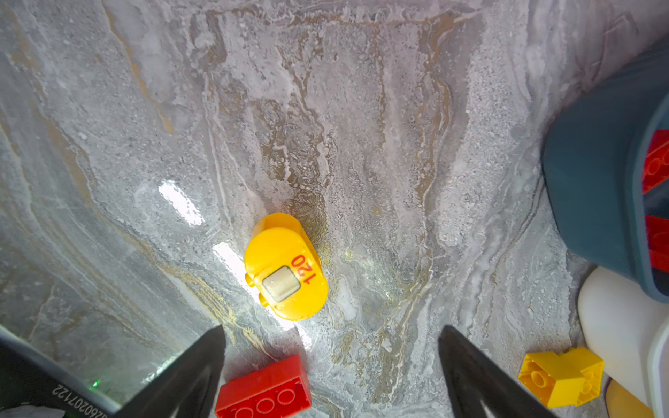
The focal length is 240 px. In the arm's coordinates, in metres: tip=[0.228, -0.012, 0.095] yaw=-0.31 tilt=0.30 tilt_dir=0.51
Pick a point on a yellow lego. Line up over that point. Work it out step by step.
Yellow lego: at (282, 262)
Spot straight below the gripper: (310, 268)
Gap right in the picture ≈ -0.018 m
Gap up in the picture ≈ 0.007 m
Picture right, in the arm's axes = (cos(yaw), sin(yaw)) = (cos(-0.31), sin(-0.31)) = (0.952, -0.305)
Picture up, in the arm's axes = (-sin(yaw), cos(yaw)) = (0.305, 0.952)
Move = gap right × picture right + gap up × picture up = -0.018 × (0.952, -0.305) + 0.007 × (0.305, 0.952) = (-0.015, 0.012) m
New position = tip + move = (0.228, -0.012) + (-0.015, 0.012) = (0.213, 0.000) m
Length of the move = √((-0.015)² + 0.012²) = 0.019 m
Lined up to begin with (within 0.02 m)? 0.019 < 0.02, so yes
